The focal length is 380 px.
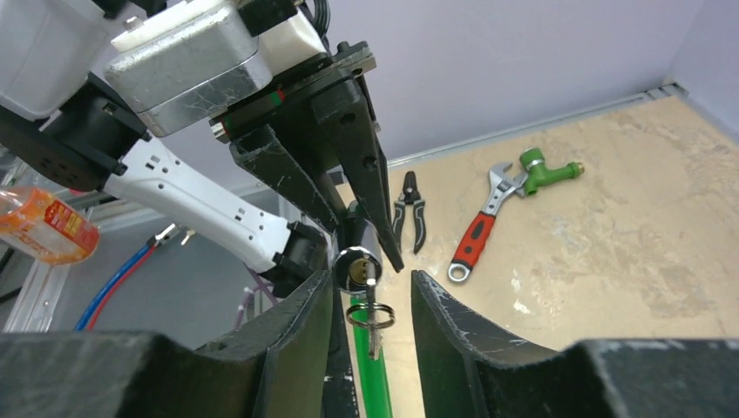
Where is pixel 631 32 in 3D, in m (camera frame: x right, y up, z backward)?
(0.464, 0.331, -0.681)

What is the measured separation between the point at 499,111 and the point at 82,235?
0.833 meters

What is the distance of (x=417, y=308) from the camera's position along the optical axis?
0.124 m

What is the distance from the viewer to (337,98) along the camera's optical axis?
0.526 ft

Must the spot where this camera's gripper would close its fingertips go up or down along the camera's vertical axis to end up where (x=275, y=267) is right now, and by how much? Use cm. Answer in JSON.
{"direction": "down", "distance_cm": 4.0}

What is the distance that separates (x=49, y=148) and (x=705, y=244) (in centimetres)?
79.4

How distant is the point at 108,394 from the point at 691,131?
0.875m

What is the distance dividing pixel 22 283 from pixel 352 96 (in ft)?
3.146

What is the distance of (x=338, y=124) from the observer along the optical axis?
0.543 ft

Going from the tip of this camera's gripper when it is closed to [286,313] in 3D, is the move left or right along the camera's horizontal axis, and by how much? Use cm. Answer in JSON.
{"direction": "left", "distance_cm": 2.0}

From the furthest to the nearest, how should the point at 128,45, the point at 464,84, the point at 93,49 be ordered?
1. the point at 464,84
2. the point at 93,49
3. the point at 128,45

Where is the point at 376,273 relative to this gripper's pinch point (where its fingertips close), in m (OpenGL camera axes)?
(0.002, 0.002, -0.006)

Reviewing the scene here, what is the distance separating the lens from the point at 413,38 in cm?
61.8

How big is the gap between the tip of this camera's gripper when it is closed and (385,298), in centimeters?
43.7

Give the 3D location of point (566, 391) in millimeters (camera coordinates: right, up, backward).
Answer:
(18, -17, -36)

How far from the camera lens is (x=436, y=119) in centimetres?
74.8

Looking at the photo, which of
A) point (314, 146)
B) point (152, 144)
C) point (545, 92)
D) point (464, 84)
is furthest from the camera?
point (545, 92)

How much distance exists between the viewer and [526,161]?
652mm

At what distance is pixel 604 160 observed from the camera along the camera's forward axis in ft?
2.156

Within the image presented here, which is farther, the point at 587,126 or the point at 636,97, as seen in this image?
the point at 636,97

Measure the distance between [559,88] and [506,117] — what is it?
11.2 centimetres

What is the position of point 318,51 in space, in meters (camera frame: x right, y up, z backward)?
(-0.025, 0.070, -0.161)

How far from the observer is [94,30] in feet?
0.794

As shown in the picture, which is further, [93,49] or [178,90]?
[93,49]

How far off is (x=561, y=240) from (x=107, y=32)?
59.0 centimetres

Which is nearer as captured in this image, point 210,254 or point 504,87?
point 210,254

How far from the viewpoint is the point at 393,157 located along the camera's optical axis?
0.798 m
